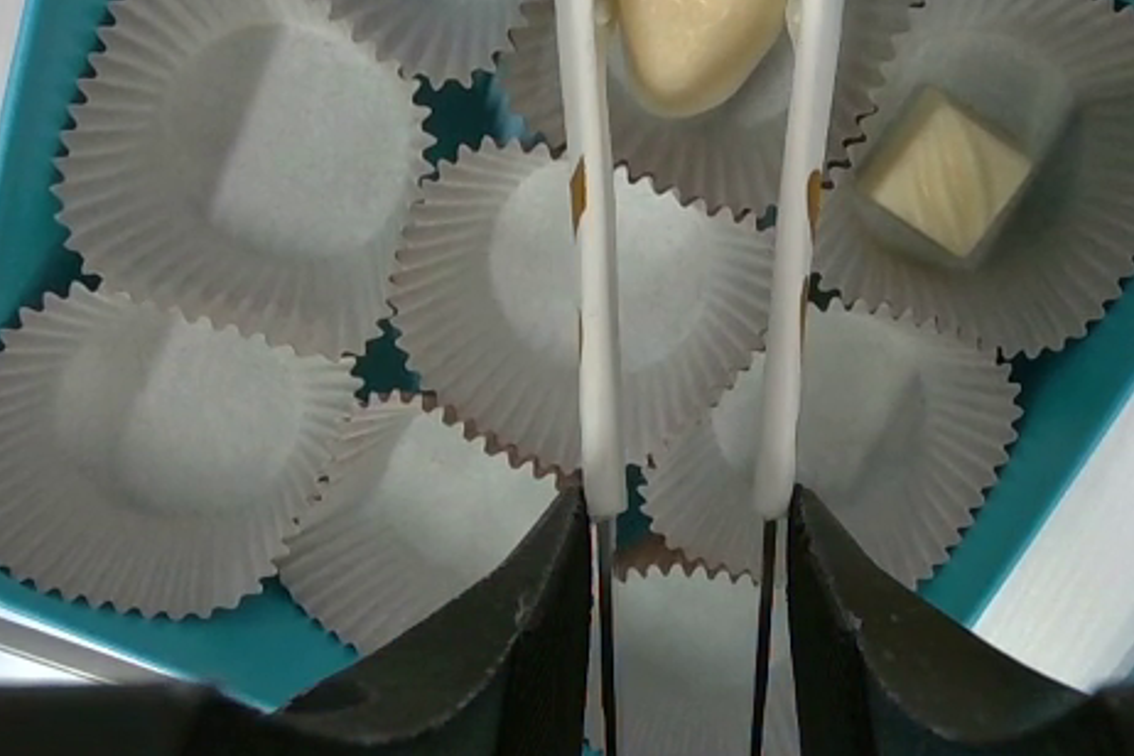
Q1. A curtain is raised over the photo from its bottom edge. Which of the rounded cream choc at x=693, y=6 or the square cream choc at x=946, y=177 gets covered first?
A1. The square cream choc

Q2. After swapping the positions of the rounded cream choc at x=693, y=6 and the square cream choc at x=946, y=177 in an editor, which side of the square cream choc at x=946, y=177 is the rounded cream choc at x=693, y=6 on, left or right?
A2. Right

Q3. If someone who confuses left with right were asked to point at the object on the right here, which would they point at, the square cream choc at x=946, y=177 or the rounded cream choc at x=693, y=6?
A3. The rounded cream choc

